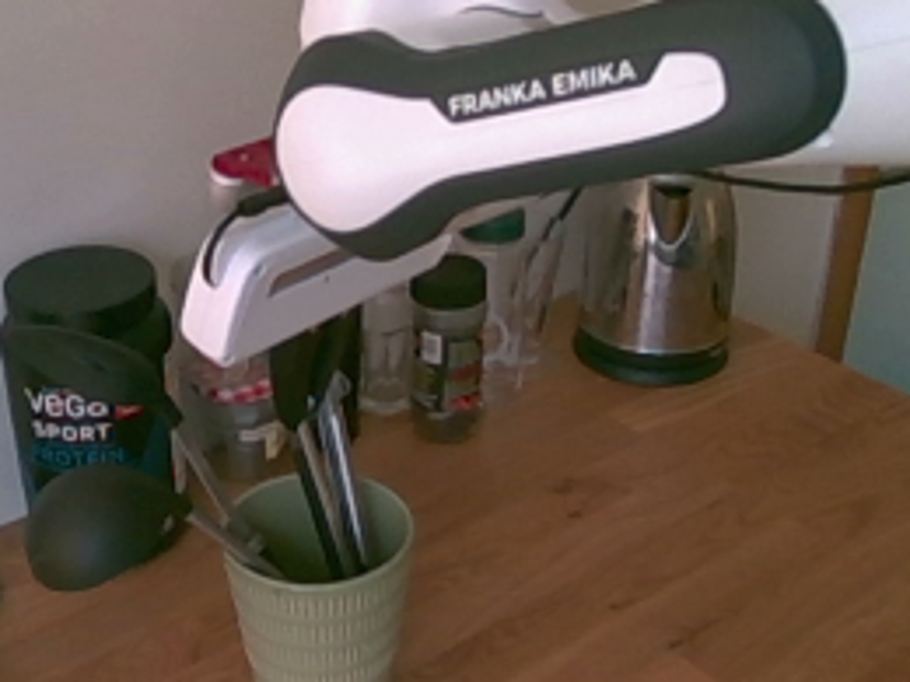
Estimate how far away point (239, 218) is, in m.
0.712
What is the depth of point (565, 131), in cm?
52.3
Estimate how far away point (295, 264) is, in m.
0.753
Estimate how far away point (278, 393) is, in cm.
86.7
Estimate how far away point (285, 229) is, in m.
0.736
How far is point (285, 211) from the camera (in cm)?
73.9
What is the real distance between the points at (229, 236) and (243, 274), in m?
0.022
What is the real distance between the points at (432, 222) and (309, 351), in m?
0.259
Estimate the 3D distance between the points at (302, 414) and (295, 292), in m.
0.125
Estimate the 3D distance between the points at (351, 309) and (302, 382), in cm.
5.4
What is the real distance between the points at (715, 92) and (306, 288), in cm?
32.6
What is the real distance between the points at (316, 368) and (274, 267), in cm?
12.6
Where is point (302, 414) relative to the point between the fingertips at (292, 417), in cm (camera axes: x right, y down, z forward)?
0.7, -0.3, -1.7
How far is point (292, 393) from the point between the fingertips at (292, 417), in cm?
3.5
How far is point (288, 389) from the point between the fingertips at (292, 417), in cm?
3.5
